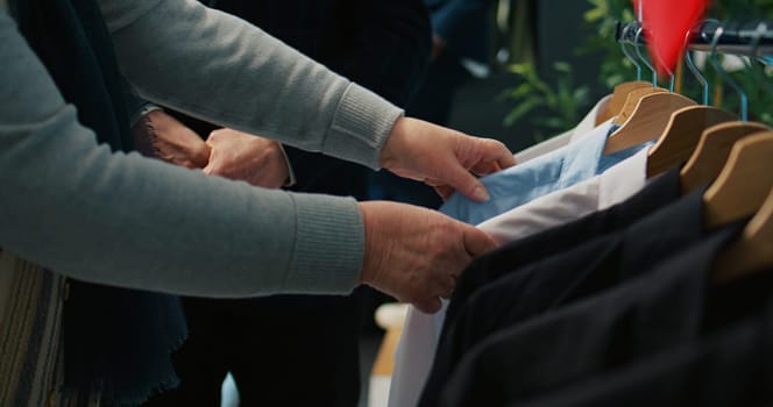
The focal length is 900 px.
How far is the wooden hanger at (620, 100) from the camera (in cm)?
117.5
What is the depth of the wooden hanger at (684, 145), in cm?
91.4
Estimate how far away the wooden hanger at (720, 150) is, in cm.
82.0
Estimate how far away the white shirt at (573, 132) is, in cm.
124.1
